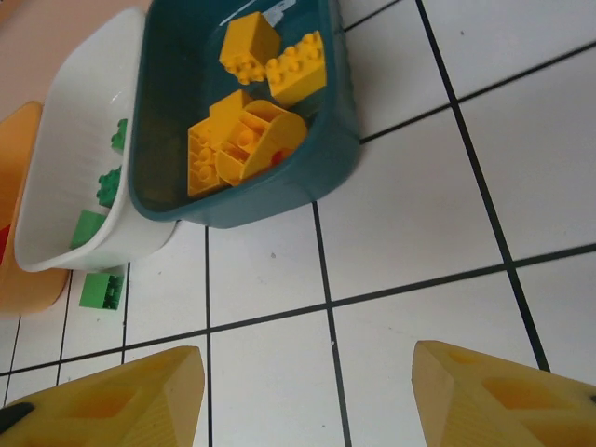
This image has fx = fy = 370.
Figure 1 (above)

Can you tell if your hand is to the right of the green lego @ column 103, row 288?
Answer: Yes.
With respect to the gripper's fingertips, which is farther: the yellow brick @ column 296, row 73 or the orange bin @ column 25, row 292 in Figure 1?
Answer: The orange bin.
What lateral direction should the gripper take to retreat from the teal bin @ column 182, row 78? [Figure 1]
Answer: Right.
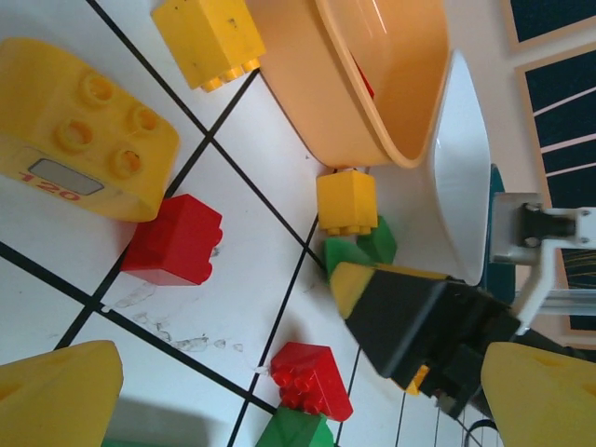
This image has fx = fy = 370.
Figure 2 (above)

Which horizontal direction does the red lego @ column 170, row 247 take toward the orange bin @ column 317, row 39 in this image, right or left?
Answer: Right.
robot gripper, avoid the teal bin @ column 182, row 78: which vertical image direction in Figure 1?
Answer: Down.
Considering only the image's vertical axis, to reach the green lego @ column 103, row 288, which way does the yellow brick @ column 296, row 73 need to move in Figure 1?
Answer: Down.
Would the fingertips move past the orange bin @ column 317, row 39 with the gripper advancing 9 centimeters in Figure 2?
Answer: No.
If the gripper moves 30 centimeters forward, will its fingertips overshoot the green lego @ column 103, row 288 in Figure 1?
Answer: Yes.
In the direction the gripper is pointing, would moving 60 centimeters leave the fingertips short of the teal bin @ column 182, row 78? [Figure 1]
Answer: No.
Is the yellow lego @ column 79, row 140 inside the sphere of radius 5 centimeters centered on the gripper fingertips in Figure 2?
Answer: No.
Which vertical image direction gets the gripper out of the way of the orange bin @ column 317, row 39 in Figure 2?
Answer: Down.
